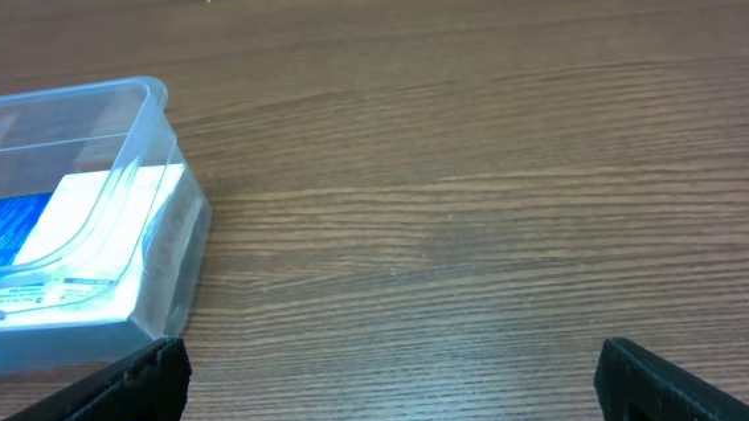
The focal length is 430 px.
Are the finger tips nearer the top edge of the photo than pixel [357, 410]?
yes

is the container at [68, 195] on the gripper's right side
no

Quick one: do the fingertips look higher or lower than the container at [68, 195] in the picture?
lower

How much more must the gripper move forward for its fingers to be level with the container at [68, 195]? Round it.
17 cm

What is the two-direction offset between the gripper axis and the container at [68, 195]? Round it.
20 cm left; 3 cm down

